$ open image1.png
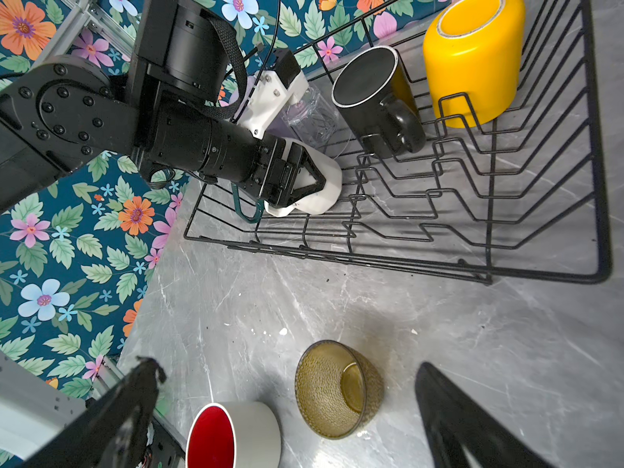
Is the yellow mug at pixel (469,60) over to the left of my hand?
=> no
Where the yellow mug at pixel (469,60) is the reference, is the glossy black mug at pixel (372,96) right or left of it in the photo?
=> left
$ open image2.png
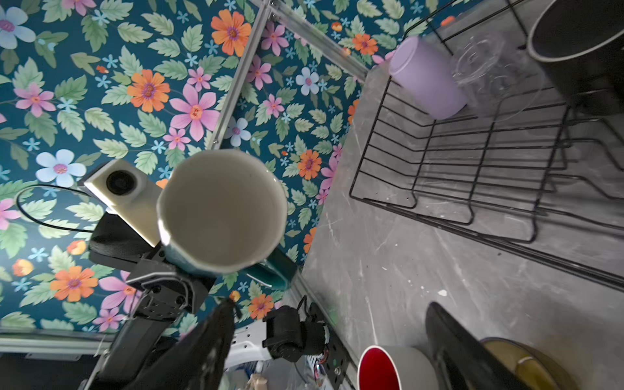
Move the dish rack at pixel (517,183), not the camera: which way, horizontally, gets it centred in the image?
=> left
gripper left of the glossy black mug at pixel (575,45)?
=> yes
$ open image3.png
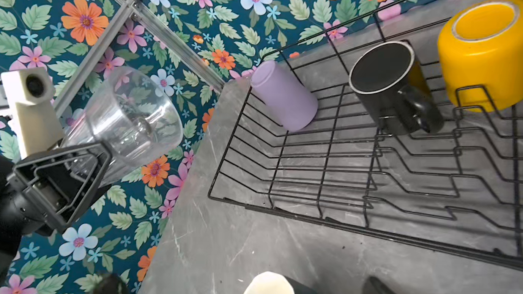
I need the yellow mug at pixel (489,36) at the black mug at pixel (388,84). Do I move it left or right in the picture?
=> left
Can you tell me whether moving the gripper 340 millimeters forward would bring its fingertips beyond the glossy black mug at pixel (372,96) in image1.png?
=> yes
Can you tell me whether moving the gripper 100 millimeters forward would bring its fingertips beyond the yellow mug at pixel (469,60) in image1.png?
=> no
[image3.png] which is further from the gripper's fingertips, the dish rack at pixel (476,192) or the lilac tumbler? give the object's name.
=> the lilac tumbler
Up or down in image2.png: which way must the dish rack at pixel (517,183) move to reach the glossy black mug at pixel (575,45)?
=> up
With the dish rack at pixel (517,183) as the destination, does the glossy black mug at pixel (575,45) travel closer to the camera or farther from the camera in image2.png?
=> farther
